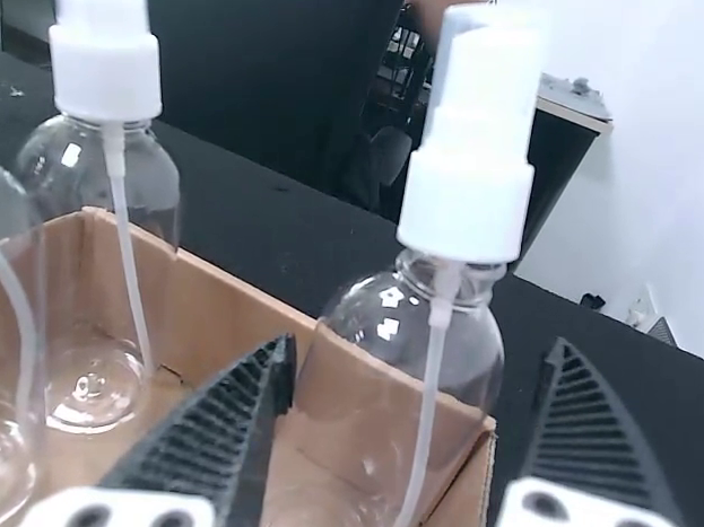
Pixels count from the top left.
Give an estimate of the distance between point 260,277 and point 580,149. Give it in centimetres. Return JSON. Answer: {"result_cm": 121.8}
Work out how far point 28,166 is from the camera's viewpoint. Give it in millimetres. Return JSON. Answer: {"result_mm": 116}
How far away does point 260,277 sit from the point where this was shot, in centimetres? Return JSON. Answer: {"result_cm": 25.0}
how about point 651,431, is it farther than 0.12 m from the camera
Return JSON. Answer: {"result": true}
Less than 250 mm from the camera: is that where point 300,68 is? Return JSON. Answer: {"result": false}
